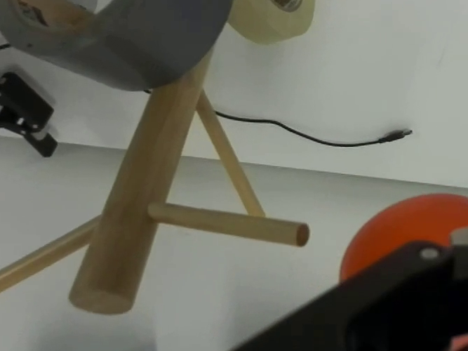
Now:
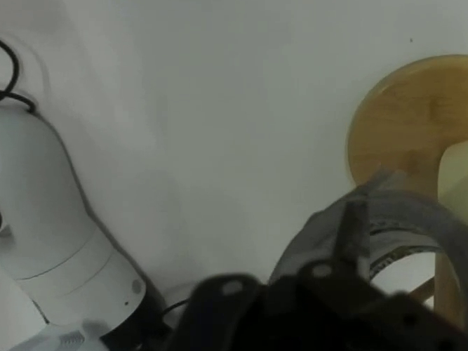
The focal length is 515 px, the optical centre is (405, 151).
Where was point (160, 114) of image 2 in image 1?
out of view
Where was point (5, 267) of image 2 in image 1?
out of view
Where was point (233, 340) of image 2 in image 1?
on the gripper
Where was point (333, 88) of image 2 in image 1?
out of view
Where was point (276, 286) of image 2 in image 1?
on the gripper
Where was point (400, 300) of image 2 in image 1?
on the gripper
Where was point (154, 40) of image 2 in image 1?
out of view
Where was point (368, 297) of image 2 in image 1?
on the gripper
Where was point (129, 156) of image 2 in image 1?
out of view
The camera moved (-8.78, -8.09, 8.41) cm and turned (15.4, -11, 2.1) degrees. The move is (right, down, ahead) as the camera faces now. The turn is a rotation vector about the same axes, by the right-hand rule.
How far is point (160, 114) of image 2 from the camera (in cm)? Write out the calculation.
Same point in image 1: out of view, so can't triangulate
Estimated depth ~ 40.0 cm
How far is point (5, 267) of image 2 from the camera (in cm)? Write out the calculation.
Same point in image 1: out of view, so can't triangulate
Estimated depth ~ 41.8 cm
